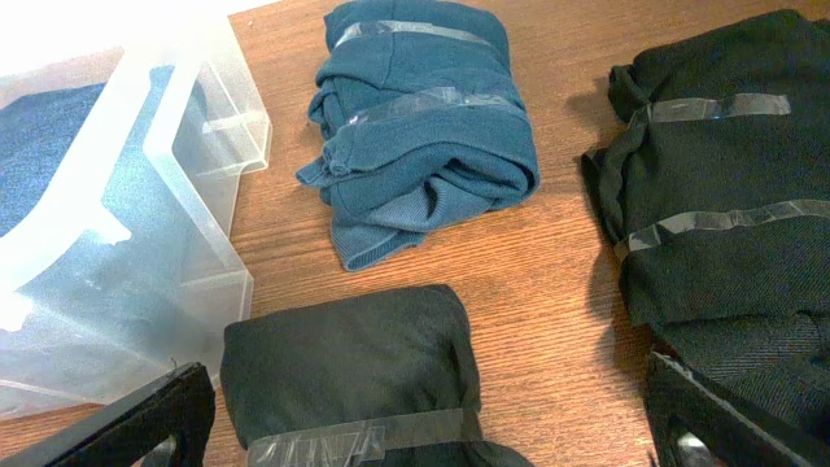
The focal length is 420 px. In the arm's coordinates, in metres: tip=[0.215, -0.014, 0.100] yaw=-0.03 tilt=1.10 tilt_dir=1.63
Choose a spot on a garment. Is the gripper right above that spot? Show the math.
Garment: pixel (358, 358)
Going straight down, the gripper lands at: (447, 454)
Error right in the image ~ -0.037 m
Error up in the image ~ 0.038 m
Image right, in the arm's axes = (cos(yaw), sin(yaw)) = (cos(-0.03), sin(-0.03)) = (1.000, -0.030)
Image up, in the arm's axes = (-sin(yaw), cos(yaw)) = (0.030, 1.000)
Move = error right * image right + error up * image up = -0.037 * (1.000, -0.030) + 0.038 * (0.030, 1.000) = (-0.036, 0.039) m
Goal = tip + move = (0.215, -0.014) + (-0.036, 0.039) = (0.179, 0.025) m
Length of the move = sqrt((-0.036)**2 + 0.039**2) = 0.053 m
Lined up (within 0.02 m)? 0.053 >= 0.02, so no
